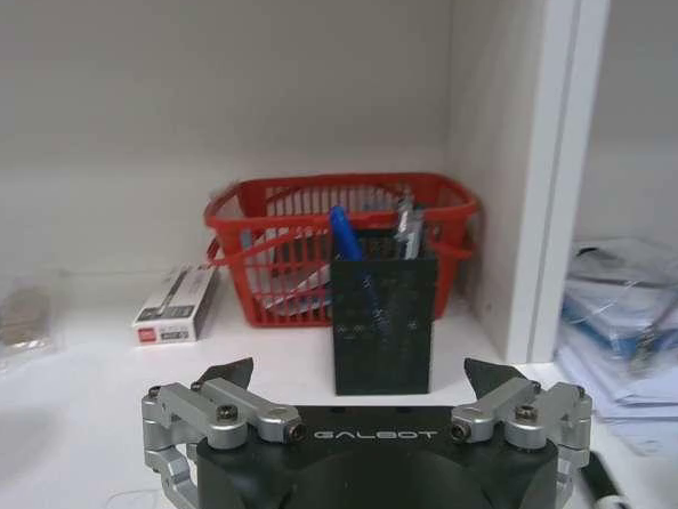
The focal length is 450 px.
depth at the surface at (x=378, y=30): 0.488 m
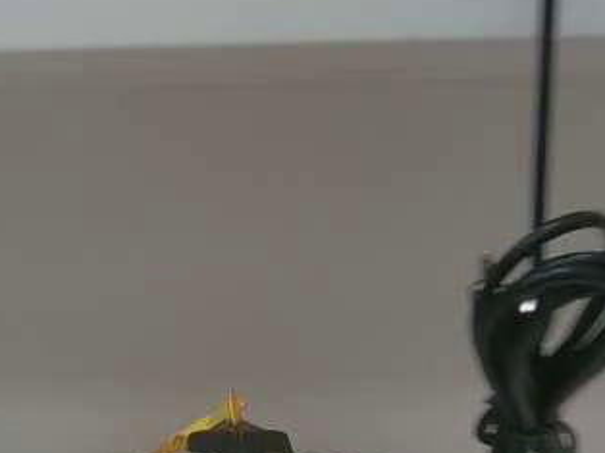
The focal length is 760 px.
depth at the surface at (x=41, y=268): 0.451 m
